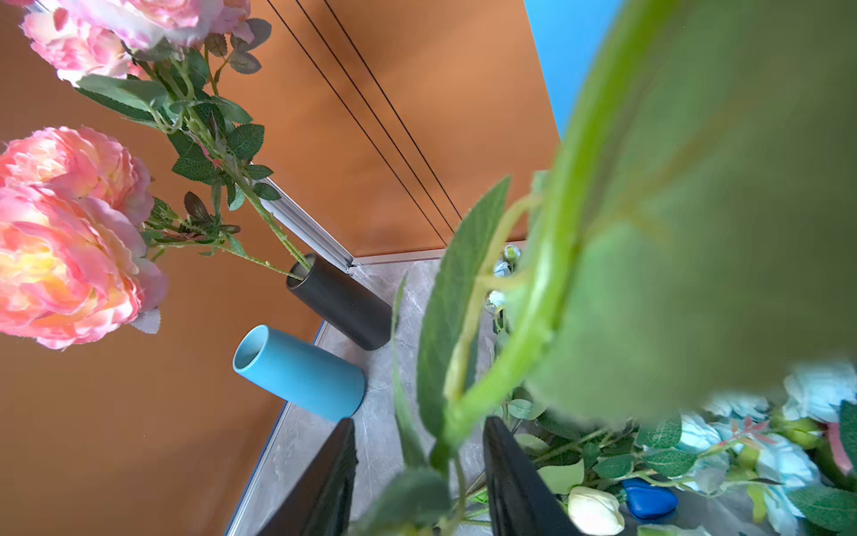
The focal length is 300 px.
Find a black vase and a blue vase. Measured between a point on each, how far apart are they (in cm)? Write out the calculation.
Black vase: at (346, 304), depth ≈ 52.0 cm
Blue vase: at (290, 367), depth ≈ 44.8 cm
Gap in the image plane ≈ 10.3 cm
Depth gap = 52.0 - 44.8 = 7.2 cm
Total distance = √(gap in the image plane² + depth gap²) = √(10.3² + 7.2²) = 12.6 cm
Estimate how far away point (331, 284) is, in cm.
49.9
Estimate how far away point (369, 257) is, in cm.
84.3
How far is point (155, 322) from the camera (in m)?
0.18
